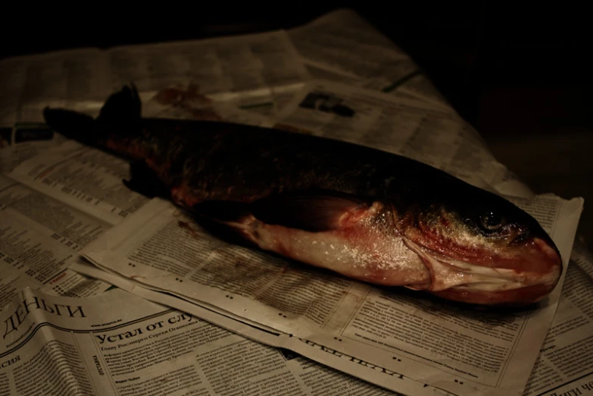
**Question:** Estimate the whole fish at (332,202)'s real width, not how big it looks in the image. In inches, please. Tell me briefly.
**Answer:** I'd say 4.7 in.

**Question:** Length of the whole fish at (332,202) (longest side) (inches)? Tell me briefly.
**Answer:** Probably 20.9 in.

